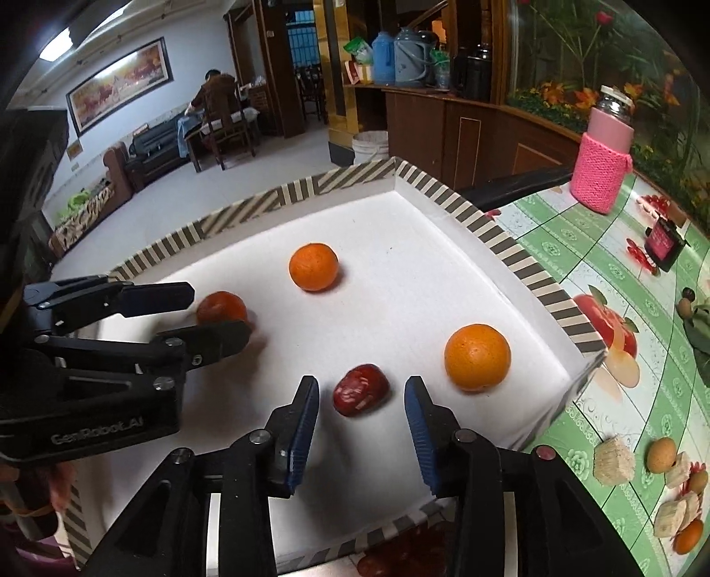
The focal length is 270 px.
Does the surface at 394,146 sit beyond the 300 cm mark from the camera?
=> no
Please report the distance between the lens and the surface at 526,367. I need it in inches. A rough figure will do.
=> 5 in
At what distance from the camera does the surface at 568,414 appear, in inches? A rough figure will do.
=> 5 in
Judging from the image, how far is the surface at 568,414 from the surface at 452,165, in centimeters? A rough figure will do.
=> 140 cm
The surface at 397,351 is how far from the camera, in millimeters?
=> 149 mm
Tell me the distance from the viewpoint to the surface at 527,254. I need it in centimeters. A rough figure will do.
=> 14 cm
